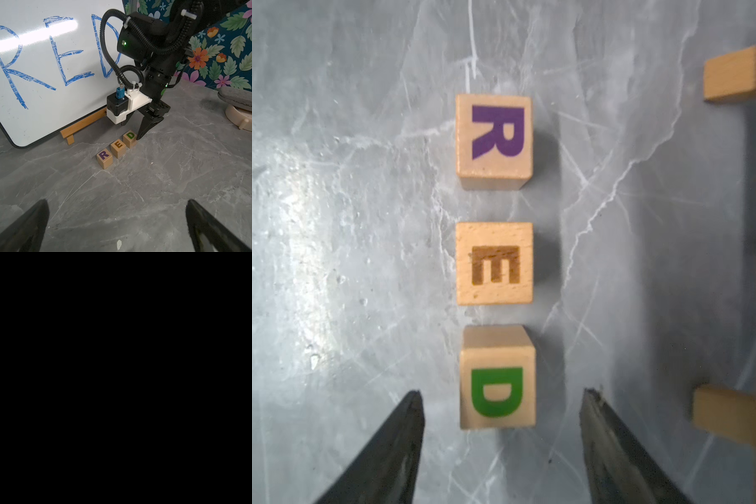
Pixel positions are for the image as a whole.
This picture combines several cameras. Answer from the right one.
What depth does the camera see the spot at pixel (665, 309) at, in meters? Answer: About 0.156 meters
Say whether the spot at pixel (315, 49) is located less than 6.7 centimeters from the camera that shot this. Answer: No
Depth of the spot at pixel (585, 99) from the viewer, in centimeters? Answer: About 14.5 centimeters
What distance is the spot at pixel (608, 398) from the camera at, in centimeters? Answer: About 15.3 centimeters
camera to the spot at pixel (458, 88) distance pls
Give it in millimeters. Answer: About 135 millimeters
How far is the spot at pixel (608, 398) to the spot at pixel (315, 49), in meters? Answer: About 0.215 meters
